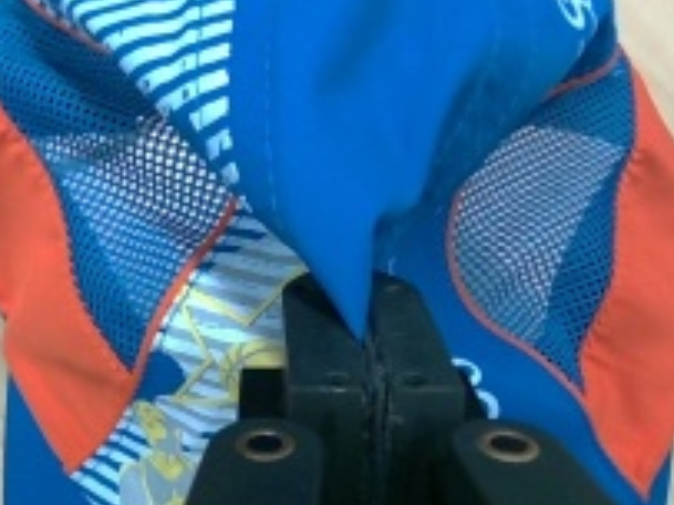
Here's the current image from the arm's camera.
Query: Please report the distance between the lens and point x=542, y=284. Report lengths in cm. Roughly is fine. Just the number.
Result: 15
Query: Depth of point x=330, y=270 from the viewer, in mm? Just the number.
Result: 99
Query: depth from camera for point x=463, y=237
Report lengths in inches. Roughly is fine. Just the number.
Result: 6
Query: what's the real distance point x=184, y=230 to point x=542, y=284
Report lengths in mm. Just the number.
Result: 72
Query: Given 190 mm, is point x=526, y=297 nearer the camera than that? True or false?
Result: true
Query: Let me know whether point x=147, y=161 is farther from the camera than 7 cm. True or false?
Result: true
